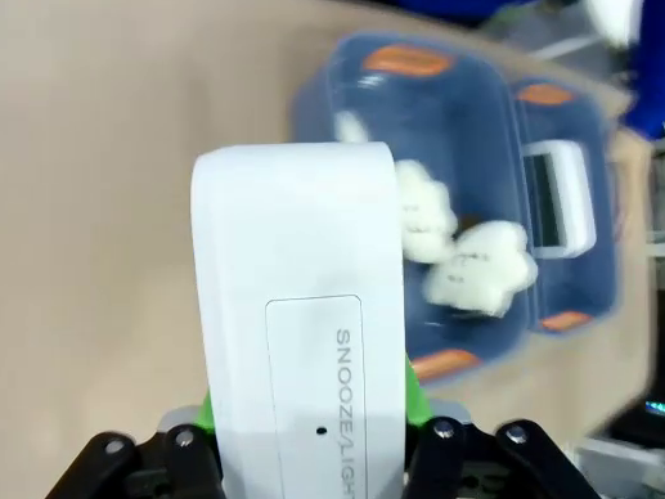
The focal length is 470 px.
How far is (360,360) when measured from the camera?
0.327ft

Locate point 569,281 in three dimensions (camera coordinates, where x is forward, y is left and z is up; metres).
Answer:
(0.579, -0.322, -0.042)

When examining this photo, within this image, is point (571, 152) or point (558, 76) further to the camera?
point (558, 76)

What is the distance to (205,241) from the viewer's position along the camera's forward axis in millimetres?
96

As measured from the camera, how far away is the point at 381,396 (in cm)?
10.1

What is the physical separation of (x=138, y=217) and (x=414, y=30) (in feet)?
1.193

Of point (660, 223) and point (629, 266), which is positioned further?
point (660, 223)

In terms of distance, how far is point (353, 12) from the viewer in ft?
1.457

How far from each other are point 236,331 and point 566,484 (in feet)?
0.257

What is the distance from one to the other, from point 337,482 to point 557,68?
724mm

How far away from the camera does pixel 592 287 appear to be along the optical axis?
1.803 ft

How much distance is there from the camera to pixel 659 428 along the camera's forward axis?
206.0 centimetres

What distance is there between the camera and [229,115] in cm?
37.7

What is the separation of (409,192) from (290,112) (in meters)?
0.128

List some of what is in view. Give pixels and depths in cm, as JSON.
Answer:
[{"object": "clock", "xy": [556, 193], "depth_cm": 48.4}]

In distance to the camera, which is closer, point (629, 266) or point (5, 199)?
point (5, 199)

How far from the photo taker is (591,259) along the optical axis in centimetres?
55.0

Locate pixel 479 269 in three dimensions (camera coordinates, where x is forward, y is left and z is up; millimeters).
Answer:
(404, -131, -18)
